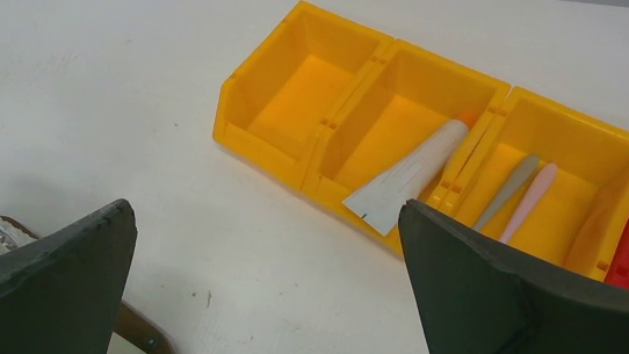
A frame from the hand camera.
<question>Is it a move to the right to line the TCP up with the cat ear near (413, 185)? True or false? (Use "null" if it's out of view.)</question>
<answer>null</answer>
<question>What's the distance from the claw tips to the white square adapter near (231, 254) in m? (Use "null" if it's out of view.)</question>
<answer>null</answer>
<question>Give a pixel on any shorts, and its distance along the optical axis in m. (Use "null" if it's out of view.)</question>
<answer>null</answer>
